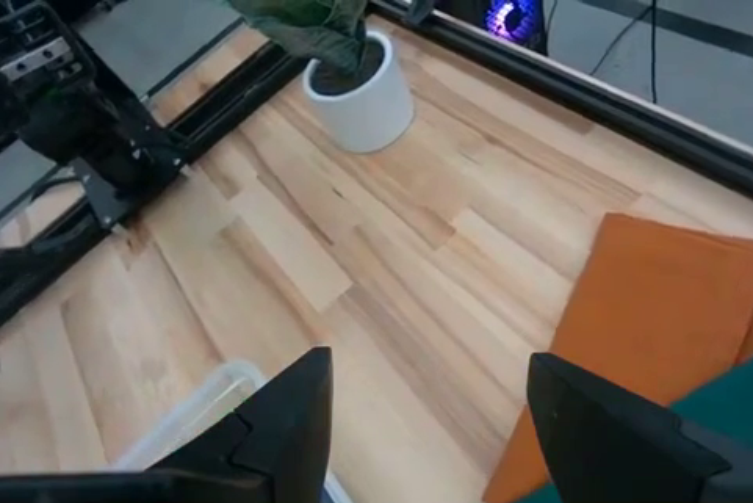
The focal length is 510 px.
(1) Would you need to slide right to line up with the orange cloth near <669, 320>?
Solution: Yes.
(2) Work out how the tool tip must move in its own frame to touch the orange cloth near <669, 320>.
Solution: 18.3 cm to the right / 8.3 cm down / 21.3 cm forward.
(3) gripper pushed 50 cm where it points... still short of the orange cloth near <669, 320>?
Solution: No.
